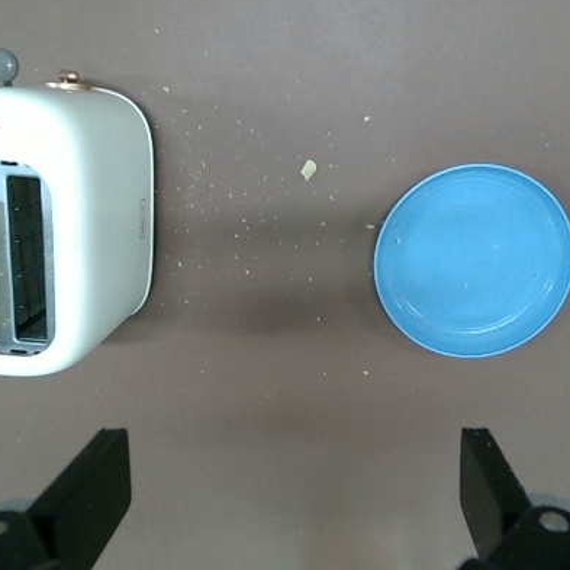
**Question:** how far should the hand go to the side and up or down to be in front of the toaster at (81, 222)
**Answer:** Shift it 0.176 m to the left and 0.044 m up.

**Question:** How far in the gripper's pointing direction does the toaster at (81, 222) lie beyond the fingertips?
**Answer:** Something like 0.255 m.

